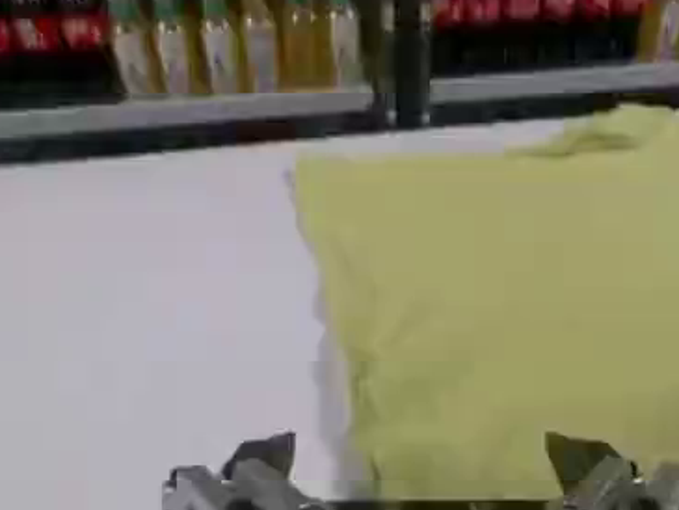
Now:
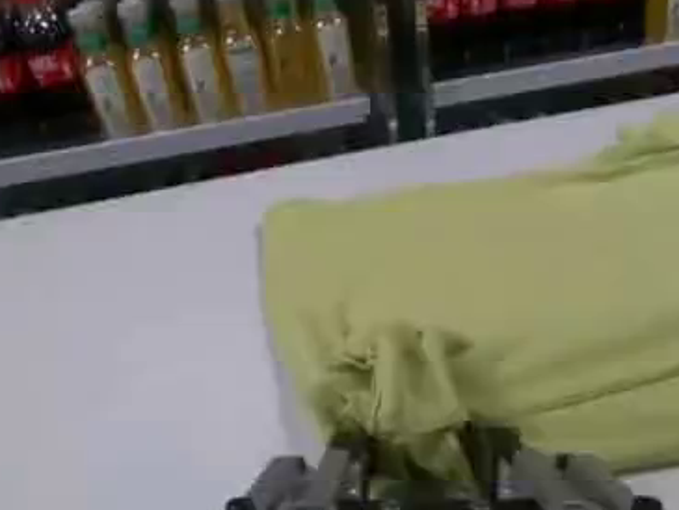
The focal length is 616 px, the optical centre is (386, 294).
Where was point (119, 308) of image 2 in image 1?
[134, 241]
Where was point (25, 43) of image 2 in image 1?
[61, 6]
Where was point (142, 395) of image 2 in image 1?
[148, 303]
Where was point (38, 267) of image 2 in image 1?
[68, 204]
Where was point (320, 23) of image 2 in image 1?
[334, 14]
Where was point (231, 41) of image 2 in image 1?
[250, 23]
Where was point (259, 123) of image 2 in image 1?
[269, 101]
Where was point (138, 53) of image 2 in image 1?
[163, 25]
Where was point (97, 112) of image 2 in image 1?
[121, 76]
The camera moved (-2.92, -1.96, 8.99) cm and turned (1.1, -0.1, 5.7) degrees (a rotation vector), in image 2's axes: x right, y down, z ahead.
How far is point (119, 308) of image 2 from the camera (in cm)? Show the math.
Match in image 1: (134, 241)
Lens distortion: small
Without the rotation = (134, 241) rotated by (-1.1, 0.1, -5.7) degrees = (132, 278)
Shift in y = 278 - 308 = -30 px
Pixels from centre = 278 - 294 = -16 px
Depth = (focal length · move down - pixels from centre · move ahead) / shift = (616 · (-1.96) - (-16) · 8.99) / (-30) = (-1207.36 - (-143.84)) / (-30) = -1063.52 / (-30) = 35.5 cm
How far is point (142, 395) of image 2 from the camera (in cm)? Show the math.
Match in image 1: (148, 303)
Lens distortion: small
Without the rotation = (148, 303) rotated by (-1.1, 0.1, -5.7) degrees = (152, 338)
Shift in y = 338 - 395 = -57 px
Pixels from centre = 338 - 294 = 44 px
Depth = (focal length · move down - pixels from centre · move ahead) / shift = (616 · (-1.96) - 44 · 8.99) / (-57) = (-1207.36 - 395.56) / (-57) = -1602.92 / (-57) = 28.1 cm
